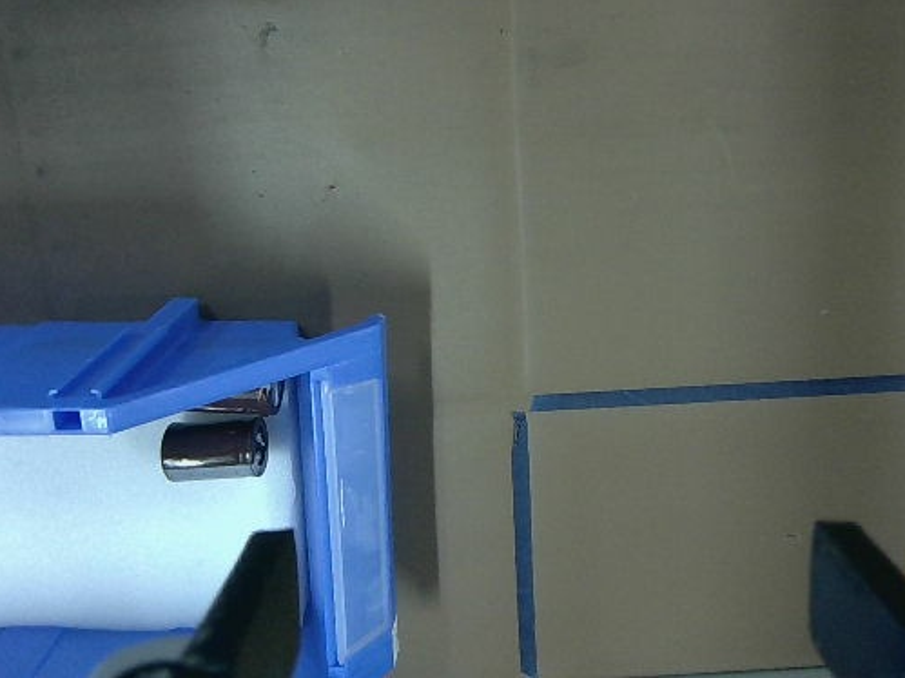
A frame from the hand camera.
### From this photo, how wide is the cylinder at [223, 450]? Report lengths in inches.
1.1 in.

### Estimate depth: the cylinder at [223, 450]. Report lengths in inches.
16.6 in.

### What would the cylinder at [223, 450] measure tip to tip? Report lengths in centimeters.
5.1 cm.

